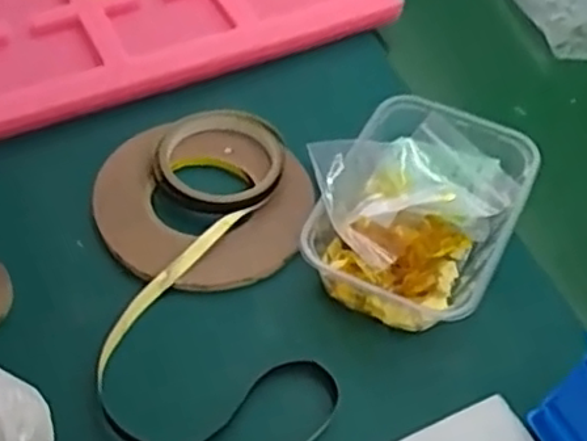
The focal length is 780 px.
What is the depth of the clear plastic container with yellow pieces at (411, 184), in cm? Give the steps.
Edge pixels: (445, 106), (362, 313)
Physical size ≈ 14.8 cm
Apparent size = √((445 − 362)² + (313 − 106)²) = 223 px
Distance from the camera = focal length × physical size ÷ apparent size = 780 × 14.8 ÷ 223 = 51.8 cm
